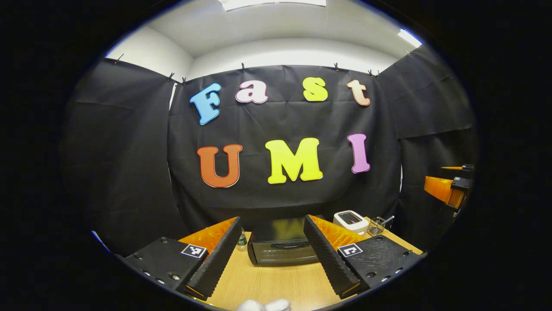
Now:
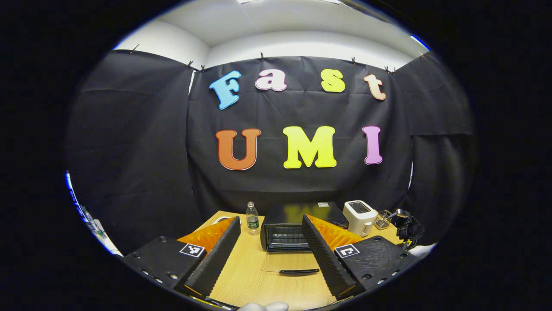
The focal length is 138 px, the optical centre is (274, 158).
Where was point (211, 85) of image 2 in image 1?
[192, 99]
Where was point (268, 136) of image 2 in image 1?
[250, 151]
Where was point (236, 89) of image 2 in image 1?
[216, 102]
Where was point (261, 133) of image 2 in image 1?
[242, 148]
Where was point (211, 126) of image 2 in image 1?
[192, 142]
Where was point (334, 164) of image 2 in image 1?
[320, 176]
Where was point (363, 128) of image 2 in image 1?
[348, 137]
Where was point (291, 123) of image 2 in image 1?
[273, 136]
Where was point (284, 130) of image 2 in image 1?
[267, 145]
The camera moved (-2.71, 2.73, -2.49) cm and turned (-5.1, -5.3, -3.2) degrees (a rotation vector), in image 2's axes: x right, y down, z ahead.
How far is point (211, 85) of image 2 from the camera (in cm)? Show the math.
Same point in image 1: (192, 99)
Lens distortion: too large to triangulate
Estimated depth: about 86.8 cm
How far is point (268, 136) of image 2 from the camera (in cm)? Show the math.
Same point in image 1: (250, 151)
Lens distortion: small
Corrected for the turn = (250, 151) rotated by (5.1, 5.3, 3.2) degrees = (264, 138)
Disparity in x = 264 - 268 = -4 px, too small to triangulate
Estimated depth: about 84.5 cm
